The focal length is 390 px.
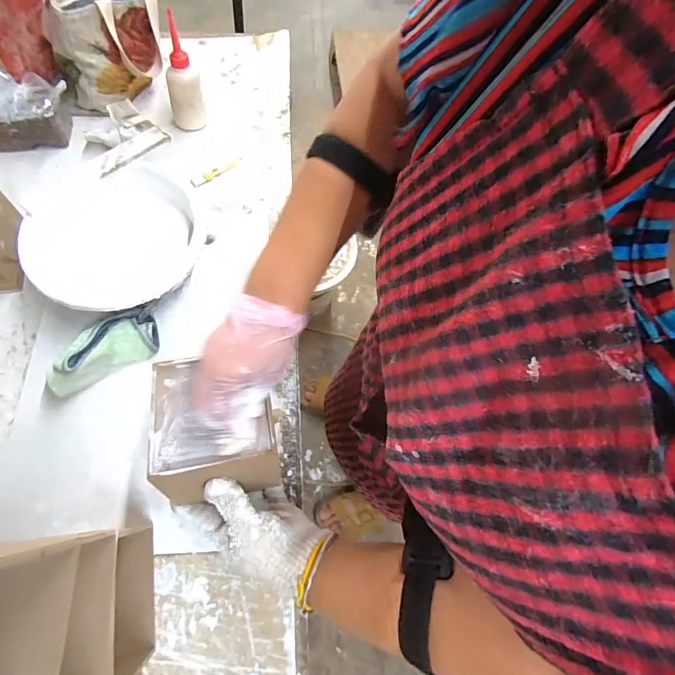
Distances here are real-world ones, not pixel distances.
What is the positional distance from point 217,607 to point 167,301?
350mm

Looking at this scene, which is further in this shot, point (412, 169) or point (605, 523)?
point (412, 169)

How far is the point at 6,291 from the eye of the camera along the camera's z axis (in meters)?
0.490

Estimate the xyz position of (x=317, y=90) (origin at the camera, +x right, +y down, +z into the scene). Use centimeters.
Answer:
(-10.9, -127.2, 188.9)

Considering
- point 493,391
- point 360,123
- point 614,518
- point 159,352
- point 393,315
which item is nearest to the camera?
point 614,518

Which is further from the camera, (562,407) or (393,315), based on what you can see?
(393,315)

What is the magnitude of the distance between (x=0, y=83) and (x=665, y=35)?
0.784 metres

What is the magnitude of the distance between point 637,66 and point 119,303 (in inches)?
18.21

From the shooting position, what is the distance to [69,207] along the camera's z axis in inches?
17.94

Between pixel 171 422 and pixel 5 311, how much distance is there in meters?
0.344

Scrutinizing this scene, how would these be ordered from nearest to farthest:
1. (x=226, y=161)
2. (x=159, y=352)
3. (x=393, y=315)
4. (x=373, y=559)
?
(x=393, y=315), (x=373, y=559), (x=159, y=352), (x=226, y=161)

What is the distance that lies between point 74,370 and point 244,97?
59.0 cm

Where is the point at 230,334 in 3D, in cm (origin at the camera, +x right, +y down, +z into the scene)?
(-8.7, -0.4, 30.5)

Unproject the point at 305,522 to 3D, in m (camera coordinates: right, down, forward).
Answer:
(-0.033, 0.172, 0.384)

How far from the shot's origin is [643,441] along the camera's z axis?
0.134 meters

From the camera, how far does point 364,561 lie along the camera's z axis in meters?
0.323

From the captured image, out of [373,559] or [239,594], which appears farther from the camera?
[239,594]

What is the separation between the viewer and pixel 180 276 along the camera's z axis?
1.523 ft

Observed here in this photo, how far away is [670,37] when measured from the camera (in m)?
0.122

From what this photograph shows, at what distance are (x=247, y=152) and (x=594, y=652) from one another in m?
0.698

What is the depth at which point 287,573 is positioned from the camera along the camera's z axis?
0.342 meters

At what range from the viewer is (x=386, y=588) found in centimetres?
30.2

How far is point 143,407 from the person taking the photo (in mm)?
468
